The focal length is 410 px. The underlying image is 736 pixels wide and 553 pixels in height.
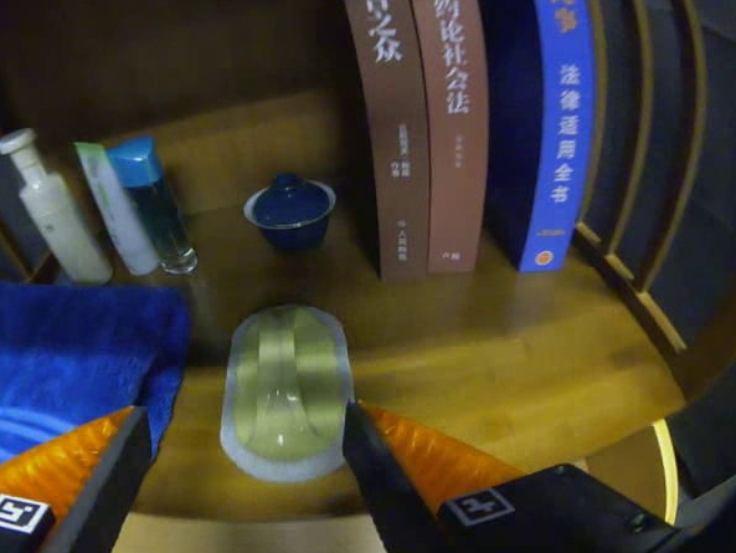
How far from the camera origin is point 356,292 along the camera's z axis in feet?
1.00

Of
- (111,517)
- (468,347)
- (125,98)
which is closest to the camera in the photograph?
(111,517)

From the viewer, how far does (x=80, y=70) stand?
26.5cm

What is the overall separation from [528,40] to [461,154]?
97 mm

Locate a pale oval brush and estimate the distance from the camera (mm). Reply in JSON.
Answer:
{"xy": [287, 394], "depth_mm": 184}

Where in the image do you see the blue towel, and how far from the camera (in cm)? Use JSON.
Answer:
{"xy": [51, 356], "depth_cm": 18.0}

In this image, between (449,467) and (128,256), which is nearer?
(449,467)

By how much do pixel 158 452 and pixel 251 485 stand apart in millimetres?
64

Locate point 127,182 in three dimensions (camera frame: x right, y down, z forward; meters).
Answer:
(-0.176, -0.081, 0.256)

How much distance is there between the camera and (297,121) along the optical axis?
1.182ft

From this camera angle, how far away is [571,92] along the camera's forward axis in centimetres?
20.1

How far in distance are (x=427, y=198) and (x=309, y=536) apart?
0.779 feet

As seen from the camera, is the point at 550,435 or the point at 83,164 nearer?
the point at 550,435

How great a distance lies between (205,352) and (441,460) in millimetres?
209

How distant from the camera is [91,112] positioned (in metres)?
0.30

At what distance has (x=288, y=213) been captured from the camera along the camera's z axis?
30.9 centimetres

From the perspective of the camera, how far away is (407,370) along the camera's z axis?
249 millimetres

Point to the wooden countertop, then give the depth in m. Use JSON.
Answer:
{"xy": [509, 362], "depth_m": 0.249}

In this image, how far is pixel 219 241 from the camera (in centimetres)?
36.5

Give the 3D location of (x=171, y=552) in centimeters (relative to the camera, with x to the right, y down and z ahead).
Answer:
(-8.7, 17.6, 15.2)
